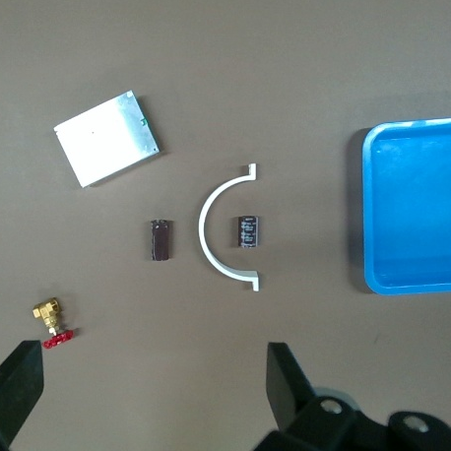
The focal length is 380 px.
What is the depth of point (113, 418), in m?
0.668
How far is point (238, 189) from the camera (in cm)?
60.8
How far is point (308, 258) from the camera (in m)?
0.618
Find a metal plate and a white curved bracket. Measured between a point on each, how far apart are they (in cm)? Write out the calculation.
Metal plate: at (108, 138), depth ~ 56.7 cm
White curved bracket: at (248, 276), depth ~ 60.2 cm
Offset in the image plane ~ 30.0 cm
Depth offset = 60.2 - 56.7 = 3.5 cm
Straight-line distance = sqrt(offset in the image plane**2 + depth offset**2) = sqrt(30.0**2 + 3.5**2) = 30.2 cm
